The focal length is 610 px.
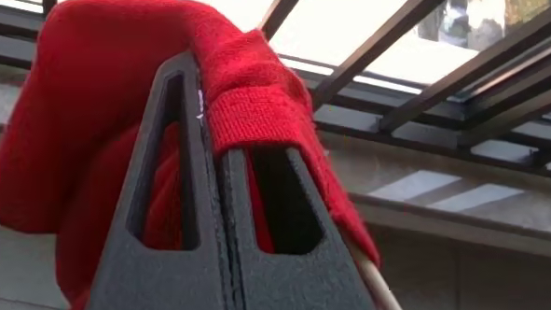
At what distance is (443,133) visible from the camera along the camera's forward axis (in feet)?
3.575

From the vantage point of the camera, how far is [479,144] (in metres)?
1.065

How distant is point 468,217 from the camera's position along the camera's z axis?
111.4 cm

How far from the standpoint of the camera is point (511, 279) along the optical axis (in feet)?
4.832

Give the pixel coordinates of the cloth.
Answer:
(93, 107)

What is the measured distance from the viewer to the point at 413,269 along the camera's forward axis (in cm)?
139.9

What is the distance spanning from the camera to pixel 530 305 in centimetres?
146.8

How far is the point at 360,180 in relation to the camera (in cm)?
106.3

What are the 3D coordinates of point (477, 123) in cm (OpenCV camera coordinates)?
(31.0, -5.2, 103.3)

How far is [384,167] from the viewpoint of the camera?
1.084 meters
